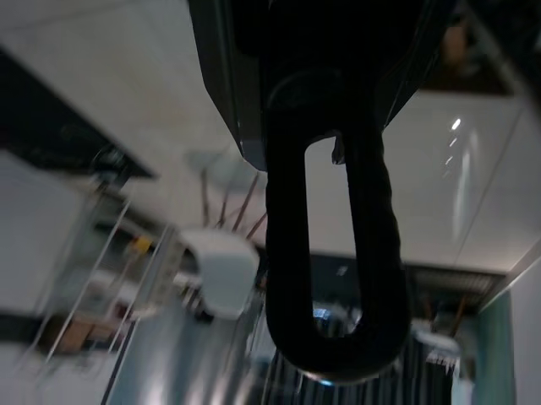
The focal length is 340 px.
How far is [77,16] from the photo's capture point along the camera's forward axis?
100.2 centimetres

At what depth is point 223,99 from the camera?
0.233 feet

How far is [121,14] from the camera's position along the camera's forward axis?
0.971 meters

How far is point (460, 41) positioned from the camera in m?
0.791

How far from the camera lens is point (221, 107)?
0.242 feet
